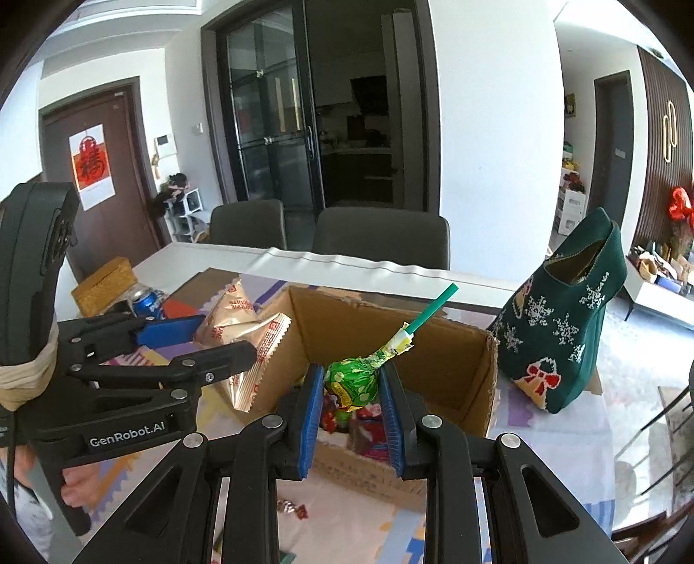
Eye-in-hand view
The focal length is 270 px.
Q: What's the camera-distance offset of the spot at pixel (165, 194) beyond the spot at pixel (482, 129) in centimetres? No need to be exact.
A: 77 centimeters
Q: Check: the spot at pixel (475, 191) nearer than 70 centimeters to camera? Return a boolean.
A: False
Q: depth of the spot at pixel (316, 248)
(Unit: centimetres) No need to be exact.
A: 74 centimeters
Q: Which would the camera see as farther away: the spot at pixel (427, 253) or the spot at pixel (247, 375)?
A: The spot at pixel (427, 253)
Q: Camera-to-spot at pixel (335, 430) range in centimetres? No need to be exact.
A: 29 centimeters
